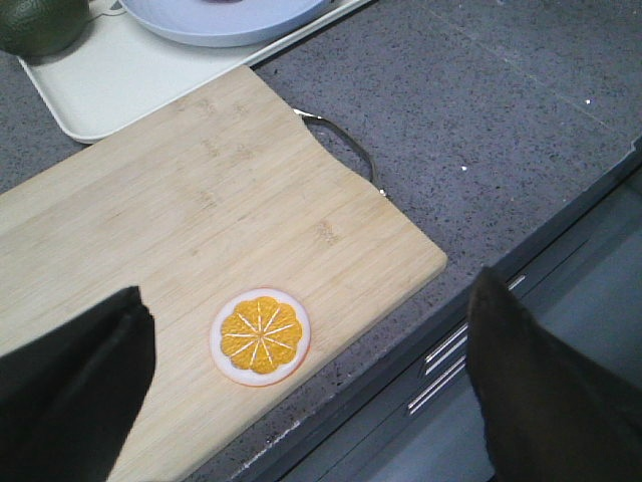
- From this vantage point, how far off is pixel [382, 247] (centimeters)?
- 31.3 centimeters
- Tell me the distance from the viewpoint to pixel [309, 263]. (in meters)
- 0.311 meters
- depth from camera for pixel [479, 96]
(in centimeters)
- 39.6 centimeters
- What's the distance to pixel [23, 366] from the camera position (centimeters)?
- 7.4 centimeters
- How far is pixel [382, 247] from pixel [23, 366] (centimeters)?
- 25.3 centimeters
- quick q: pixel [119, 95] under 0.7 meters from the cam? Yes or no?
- yes
